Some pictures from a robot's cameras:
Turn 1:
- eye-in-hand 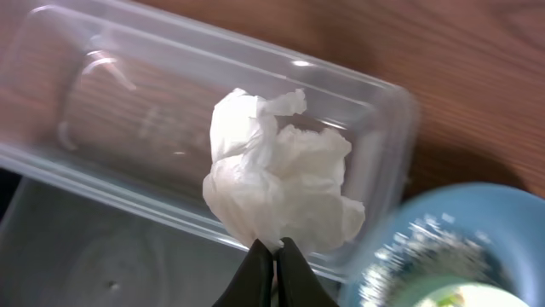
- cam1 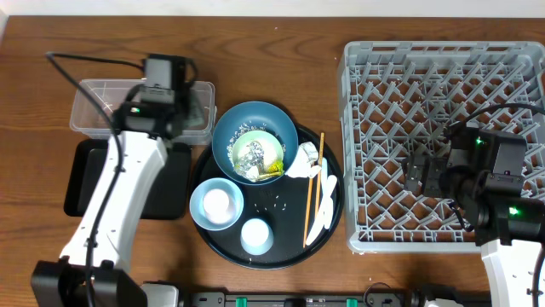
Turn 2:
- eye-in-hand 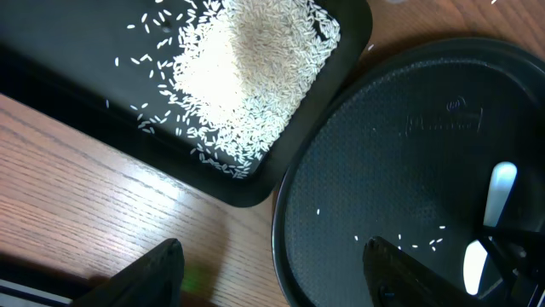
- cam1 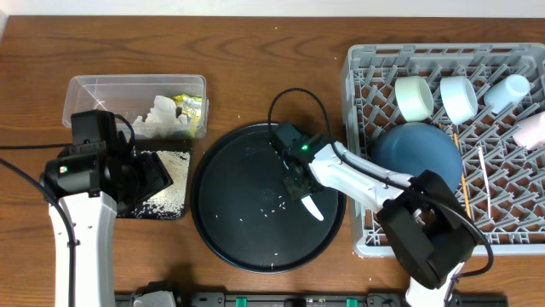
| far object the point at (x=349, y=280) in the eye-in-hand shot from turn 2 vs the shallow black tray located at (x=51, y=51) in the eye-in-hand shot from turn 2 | the point at (x=349, y=280) in the eye-in-hand shot from turn 2 |
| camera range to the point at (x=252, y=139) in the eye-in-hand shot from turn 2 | 0.252 m |
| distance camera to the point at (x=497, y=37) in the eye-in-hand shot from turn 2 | 0.270 m |
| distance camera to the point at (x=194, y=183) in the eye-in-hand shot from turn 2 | 0.222 m |
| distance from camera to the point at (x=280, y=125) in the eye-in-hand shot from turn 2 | 0.251 m |
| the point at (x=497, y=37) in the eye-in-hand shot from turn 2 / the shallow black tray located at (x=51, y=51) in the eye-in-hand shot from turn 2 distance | 0.396 m |
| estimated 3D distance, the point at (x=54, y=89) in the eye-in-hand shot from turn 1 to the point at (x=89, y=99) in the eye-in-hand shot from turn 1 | 0.039 m |
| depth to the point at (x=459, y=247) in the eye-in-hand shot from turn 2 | 0.328 m |
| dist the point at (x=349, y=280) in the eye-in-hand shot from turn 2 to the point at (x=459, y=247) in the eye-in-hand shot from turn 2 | 0.140 m |
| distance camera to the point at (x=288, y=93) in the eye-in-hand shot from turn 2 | 0.244 m |
